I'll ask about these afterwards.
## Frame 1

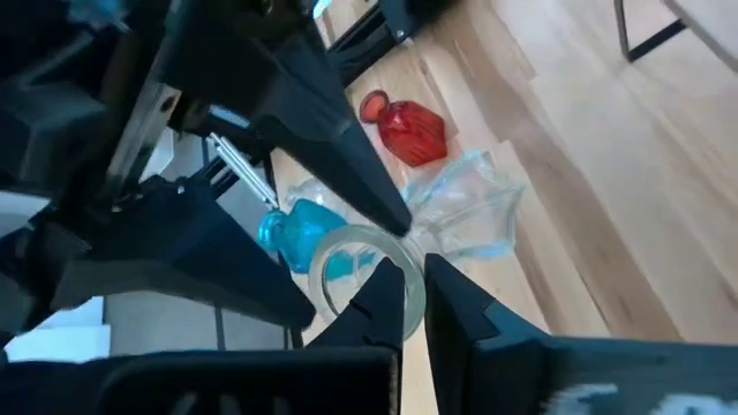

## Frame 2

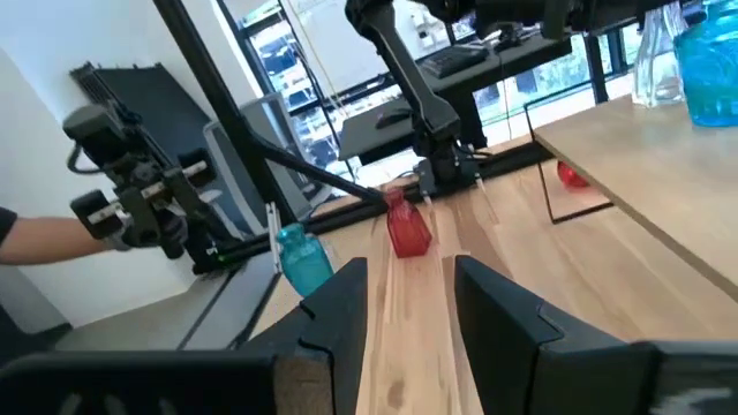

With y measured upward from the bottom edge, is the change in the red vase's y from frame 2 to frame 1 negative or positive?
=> Positive
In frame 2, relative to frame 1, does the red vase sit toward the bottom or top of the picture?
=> Bottom
